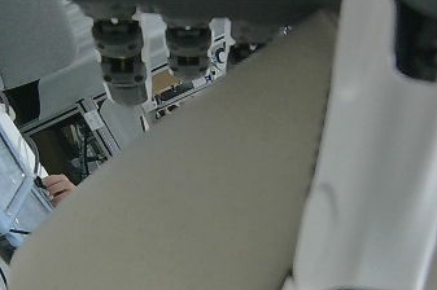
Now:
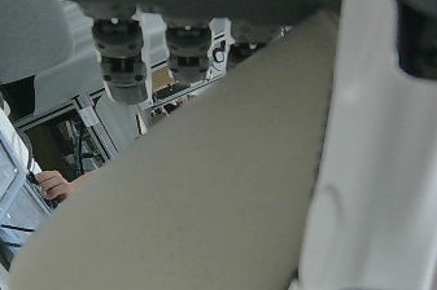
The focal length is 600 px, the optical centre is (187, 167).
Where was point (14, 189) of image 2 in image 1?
[22, 194]
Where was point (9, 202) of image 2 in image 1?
[18, 207]
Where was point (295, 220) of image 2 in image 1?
moved
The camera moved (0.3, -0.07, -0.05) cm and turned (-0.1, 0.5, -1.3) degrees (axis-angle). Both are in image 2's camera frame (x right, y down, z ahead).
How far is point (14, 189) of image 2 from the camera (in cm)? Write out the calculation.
In image 1: (22, 194)
Lens distortion: small
With the camera's turn undone = (22, 194) rotated by (0.1, -0.5, 1.3) degrees = (16, 189)
Shift in x = 16 - 14 = 2 px, too small to triangulate
Depth: about 84.4 cm
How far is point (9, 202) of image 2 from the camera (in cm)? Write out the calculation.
In image 1: (18, 207)
Lens distortion: small
With the camera's turn undone = (18, 207) rotated by (0.1, -0.5, 1.3) degrees = (11, 202)
Shift in x = 11 - 9 = 2 px, too small to triangulate
Depth: about 79.8 cm
